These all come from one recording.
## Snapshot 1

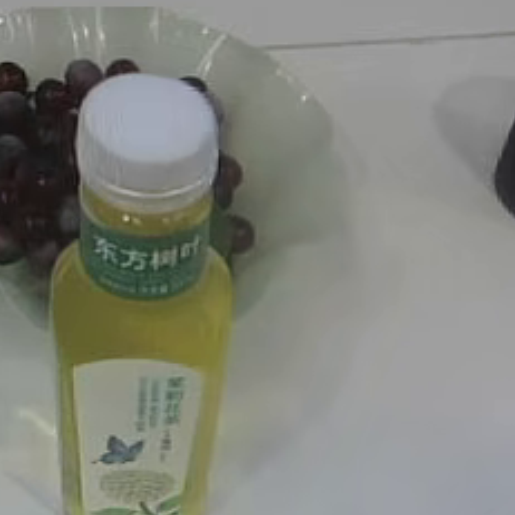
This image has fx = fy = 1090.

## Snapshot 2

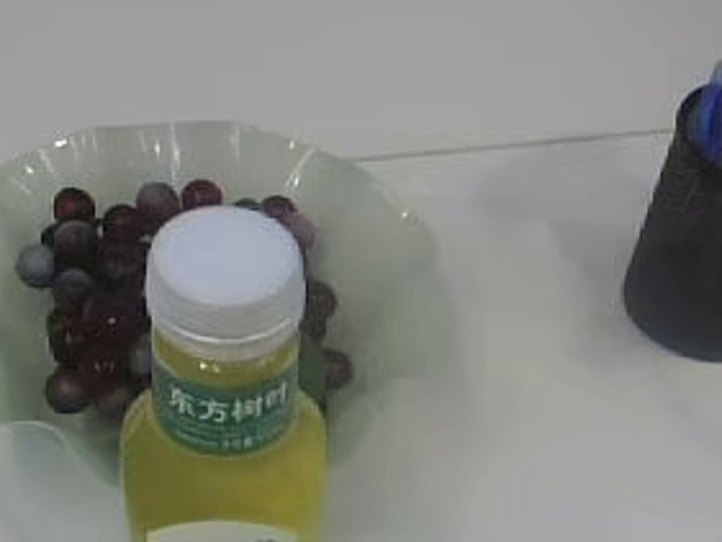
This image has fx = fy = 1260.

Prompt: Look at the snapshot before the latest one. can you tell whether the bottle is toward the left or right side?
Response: Left.

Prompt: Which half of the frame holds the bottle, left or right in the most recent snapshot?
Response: Left.

